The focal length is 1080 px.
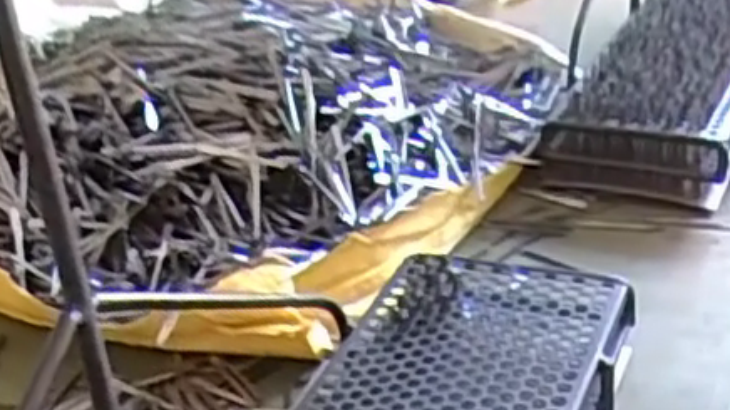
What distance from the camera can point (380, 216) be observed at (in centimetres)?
77.6

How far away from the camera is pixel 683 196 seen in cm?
88.5

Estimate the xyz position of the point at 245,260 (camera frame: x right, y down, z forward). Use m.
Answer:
(-0.078, 0.036, 0.708)

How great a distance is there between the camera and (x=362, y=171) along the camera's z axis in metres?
0.821

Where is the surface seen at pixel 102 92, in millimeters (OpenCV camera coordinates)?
(-210, -90, 876)

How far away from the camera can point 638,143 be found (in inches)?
35.06

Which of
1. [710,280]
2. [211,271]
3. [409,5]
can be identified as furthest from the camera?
[409,5]

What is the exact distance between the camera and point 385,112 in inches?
33.89

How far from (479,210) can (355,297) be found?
16.1cm

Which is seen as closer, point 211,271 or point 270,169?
point 211,271

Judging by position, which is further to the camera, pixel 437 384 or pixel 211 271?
pixel 211 271

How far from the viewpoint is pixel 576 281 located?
67.0 centimetres

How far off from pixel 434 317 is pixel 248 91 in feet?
0.998

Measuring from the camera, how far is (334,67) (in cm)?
92.0

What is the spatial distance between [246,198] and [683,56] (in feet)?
1.363

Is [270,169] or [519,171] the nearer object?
[270,169]

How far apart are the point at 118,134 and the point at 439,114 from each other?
25.6cm

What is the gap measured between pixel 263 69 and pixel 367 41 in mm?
170

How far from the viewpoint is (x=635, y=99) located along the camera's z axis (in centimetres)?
90.3

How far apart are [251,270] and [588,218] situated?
1.062 ft

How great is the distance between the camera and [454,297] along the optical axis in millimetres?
661

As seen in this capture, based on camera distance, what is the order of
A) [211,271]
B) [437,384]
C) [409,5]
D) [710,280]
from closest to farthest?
[437,384]
[211,271]
[710,280]
[409,5]

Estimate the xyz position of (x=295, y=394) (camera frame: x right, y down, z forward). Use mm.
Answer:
(-46, 125, 707)
